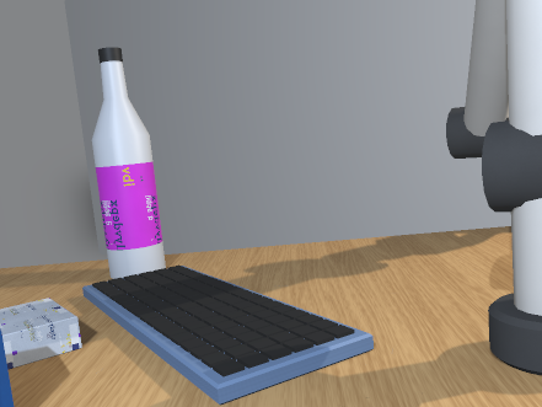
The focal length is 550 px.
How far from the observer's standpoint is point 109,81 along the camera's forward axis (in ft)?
2.335

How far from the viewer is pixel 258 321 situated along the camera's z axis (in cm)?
44.9

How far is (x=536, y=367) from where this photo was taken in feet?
1.132

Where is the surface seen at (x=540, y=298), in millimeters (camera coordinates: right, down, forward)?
(172, 61, 354)

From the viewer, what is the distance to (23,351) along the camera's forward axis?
1.453 ft

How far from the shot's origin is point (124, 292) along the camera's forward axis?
594 millimetres

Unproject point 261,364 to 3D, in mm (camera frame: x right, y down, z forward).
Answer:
(-7, 109, 368)

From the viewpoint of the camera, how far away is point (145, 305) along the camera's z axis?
1.726 ft

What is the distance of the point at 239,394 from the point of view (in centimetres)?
34.9

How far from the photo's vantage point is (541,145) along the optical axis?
0.338m

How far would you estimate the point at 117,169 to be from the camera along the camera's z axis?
2.302 ft

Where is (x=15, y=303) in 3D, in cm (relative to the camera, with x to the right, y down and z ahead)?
(-30.7, 11.9, 64.9)

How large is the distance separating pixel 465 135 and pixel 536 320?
328mm

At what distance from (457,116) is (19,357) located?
520 millimetres
